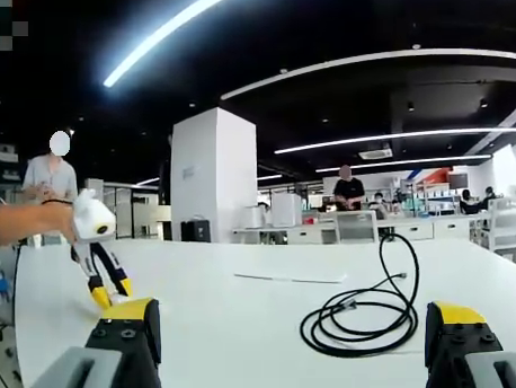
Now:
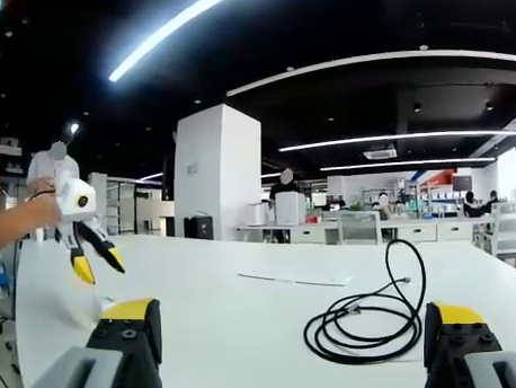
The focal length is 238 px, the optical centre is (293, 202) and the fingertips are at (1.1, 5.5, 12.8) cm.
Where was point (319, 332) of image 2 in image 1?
[315, 327]
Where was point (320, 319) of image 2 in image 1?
[316, 315]
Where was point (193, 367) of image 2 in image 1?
[191, 364]
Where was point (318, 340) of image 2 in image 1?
[314, 334]
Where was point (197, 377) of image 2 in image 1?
[195, 374]
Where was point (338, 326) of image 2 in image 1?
[334, 321]
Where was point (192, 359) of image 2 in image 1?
[190, 357]
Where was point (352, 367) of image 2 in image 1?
[348, 360]
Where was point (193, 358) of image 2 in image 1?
[191, 356]
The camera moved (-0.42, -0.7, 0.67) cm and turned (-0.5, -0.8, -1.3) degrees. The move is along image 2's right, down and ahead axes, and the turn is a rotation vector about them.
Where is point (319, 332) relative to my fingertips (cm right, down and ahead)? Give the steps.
Same point in image 1: (315, 327)
Lens distortion: too large to triangulate
Estimated depth ~ 29.0 cm
Right of the camera ~ 3.6 cm
Down from the camera ~ 17.9 cm
Offset = (right, down, depth) - fingertips = (3.6, 17.9, 29.0) - (1.1, 5.5, 12.8) = (2.5, 12.4, 16.2) cm
Between the fingers? no
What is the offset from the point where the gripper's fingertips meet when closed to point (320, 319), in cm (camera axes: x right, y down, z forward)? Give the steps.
Same point in image 1: (316, 315)
Lens distortion: too large to triangulate
Estimated depth ~ 33.1 cm
Right of the camera ~ 4.2 cm
Down from the camera ~ 17.9 cm
Offset = (right, down, depth) - fingertips = (4.2, 17.9, 33.1) - (1.1, 5.5, 12.8) = (3.1, 12.4, 20.3) cm
Between the fingers? no
